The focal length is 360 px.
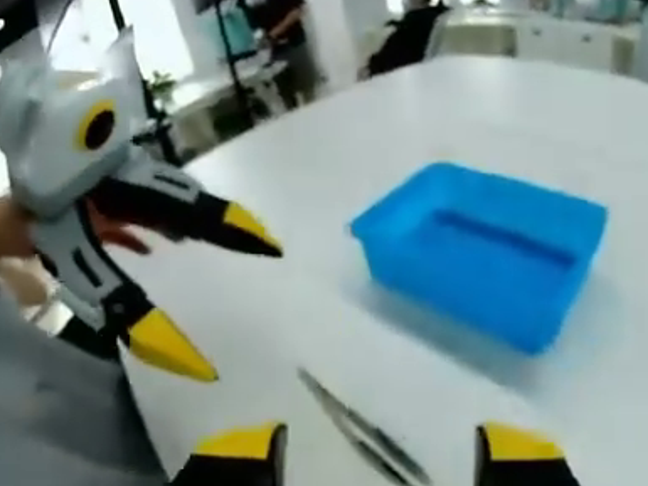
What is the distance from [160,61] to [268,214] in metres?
4.261

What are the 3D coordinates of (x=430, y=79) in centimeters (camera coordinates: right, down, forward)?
(25.5, -41.6, 80.4)

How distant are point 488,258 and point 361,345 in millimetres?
129

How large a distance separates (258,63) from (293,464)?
2.562m

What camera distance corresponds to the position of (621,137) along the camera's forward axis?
376 millimetres

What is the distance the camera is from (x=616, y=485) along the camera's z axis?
0.351 feet

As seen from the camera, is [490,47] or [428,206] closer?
[428,206]

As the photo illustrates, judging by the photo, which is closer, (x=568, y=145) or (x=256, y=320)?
(x=256, y=320)

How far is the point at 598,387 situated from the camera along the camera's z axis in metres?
0.157

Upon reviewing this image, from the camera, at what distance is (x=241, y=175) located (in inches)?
22.81

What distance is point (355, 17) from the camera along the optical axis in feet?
11.517

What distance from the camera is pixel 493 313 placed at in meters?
0.201

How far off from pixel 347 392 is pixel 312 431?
35 mm

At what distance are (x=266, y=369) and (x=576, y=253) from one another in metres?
0.260

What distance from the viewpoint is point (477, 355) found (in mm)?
209

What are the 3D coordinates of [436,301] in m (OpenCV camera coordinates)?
(0.080, 0.042, 0.243)

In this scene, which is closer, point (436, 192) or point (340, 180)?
point (436, 192)

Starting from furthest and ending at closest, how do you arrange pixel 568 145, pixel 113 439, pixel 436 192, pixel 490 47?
pixel 490 47
pixel 568 145
pixel 436 192
pixel 113 439

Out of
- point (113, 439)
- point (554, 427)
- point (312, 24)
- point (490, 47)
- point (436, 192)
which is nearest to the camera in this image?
point (554, 427)

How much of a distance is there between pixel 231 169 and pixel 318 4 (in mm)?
4011

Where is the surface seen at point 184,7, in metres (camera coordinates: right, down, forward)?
(-1.831, -2.856, 3.445)

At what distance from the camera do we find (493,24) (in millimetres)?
2399

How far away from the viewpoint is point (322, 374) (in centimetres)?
23.5
